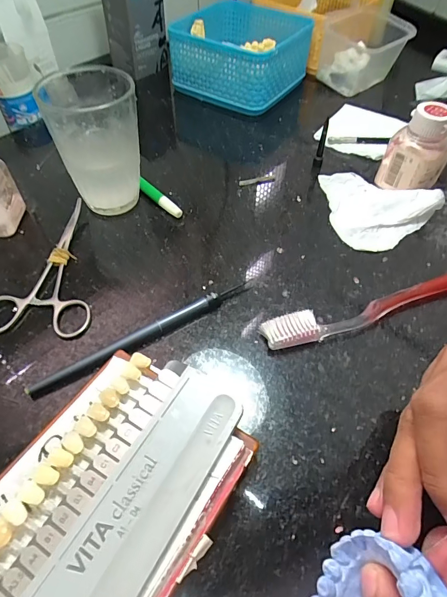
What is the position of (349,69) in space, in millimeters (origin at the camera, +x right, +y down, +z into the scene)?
(156, -284, 464)

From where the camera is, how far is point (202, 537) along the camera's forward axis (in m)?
0.169

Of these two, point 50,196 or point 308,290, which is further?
point 50,196

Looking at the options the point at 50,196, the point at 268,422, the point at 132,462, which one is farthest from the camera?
the point at 50,196

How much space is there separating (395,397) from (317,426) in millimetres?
52

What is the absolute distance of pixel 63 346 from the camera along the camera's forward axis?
0.241 meters

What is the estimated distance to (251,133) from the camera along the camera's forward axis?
40.1 centimetres

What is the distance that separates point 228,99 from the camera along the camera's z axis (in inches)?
16.38

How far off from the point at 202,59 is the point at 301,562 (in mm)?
443

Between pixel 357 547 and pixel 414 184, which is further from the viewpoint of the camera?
pixel 414 184

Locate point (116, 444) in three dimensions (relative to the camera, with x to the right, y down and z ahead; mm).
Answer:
(-51, 70, 183)

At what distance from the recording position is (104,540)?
157mm

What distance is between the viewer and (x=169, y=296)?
267mm

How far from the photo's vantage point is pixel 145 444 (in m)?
0.180

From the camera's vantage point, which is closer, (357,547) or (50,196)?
(357,547)

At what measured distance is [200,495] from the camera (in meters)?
0.173

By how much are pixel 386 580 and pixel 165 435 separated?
10.4cm

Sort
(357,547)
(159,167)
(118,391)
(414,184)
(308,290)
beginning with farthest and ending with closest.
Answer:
(159,167), (414,184), (308,290), (118,391), (357,547)

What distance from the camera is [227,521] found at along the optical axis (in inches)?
7.31

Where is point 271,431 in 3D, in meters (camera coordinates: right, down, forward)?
(0.027, 0.074, 0.213)

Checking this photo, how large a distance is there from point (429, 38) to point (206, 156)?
1.350 feet

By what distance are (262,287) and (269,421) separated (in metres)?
0.097

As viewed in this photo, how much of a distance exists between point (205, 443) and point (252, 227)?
0.607 feet
